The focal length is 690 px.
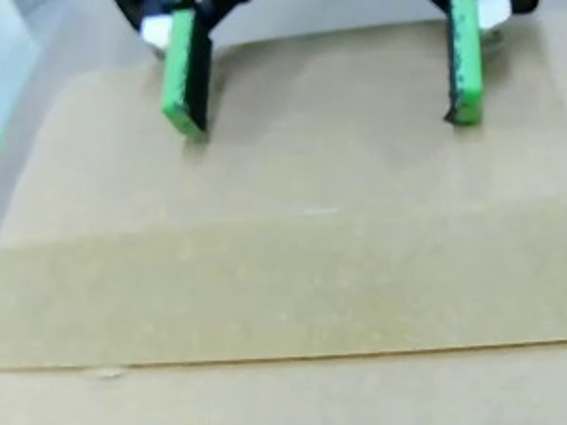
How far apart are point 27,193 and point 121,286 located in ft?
0.224

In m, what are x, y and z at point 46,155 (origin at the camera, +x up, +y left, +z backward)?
(0.022, 0.090, -0.251)

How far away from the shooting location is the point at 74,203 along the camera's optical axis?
8.98 inches

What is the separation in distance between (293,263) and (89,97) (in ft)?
0.431

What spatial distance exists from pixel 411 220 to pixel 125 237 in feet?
0.288

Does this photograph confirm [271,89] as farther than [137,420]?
Yes

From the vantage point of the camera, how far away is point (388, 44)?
24.7 centimetres

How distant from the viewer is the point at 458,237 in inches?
7.00

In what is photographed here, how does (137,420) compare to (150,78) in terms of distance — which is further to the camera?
(150,78)

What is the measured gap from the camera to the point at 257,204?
0.205m

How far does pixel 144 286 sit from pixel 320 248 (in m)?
0.052

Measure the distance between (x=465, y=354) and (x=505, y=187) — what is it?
0.178ft

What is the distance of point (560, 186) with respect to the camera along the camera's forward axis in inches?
7.12

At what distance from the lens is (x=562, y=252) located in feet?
0.545

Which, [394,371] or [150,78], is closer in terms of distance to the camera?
[394,371]

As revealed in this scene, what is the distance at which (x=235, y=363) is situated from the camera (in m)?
0.170

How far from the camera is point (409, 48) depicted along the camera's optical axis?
0.241 m

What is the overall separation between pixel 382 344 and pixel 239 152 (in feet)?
0.291

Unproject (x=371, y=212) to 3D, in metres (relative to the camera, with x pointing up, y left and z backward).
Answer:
(0.000, -0.025, -0.192)

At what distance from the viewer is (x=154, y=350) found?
17.9 cm

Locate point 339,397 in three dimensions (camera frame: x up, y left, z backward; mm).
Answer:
(-43, -13, -156)
